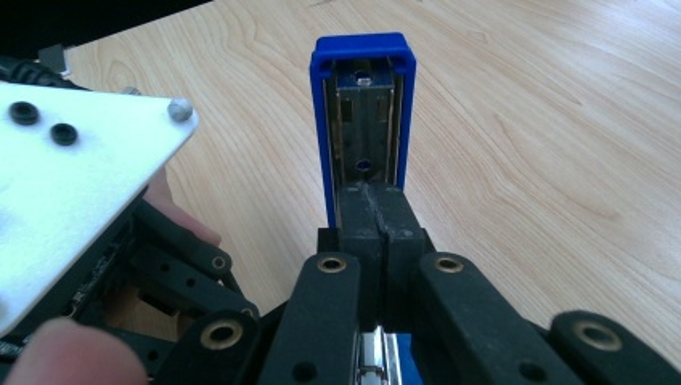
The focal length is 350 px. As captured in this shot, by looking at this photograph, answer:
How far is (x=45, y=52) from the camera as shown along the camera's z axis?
1.057ft

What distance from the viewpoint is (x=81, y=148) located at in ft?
0.226

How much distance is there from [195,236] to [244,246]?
7.4cm

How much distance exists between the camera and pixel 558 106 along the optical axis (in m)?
0.249

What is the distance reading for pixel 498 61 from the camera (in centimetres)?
28.0

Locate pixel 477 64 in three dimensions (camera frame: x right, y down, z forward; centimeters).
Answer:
(11.1, -10.2, 27.9)

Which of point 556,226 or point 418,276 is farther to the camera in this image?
point 556,226

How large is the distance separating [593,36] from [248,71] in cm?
29.1

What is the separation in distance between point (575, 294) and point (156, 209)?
7.79 inches

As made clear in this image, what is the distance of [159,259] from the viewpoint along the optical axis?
0.396 ft

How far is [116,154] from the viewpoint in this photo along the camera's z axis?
0.072 meters

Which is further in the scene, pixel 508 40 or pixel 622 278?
pixel 508 40

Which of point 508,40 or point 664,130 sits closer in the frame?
point 664,130

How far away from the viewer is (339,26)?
32.1 centimetres

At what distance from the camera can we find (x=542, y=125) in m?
0.240

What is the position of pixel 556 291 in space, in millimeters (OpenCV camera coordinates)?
(111, 51, 178)

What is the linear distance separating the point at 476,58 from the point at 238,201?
0.219m
